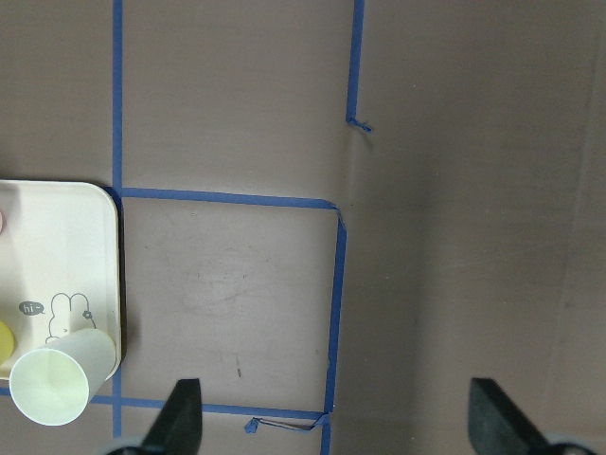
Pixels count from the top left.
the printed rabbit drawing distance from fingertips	43.0 cm
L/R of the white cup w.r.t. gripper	left
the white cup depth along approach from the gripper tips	28.9 cm
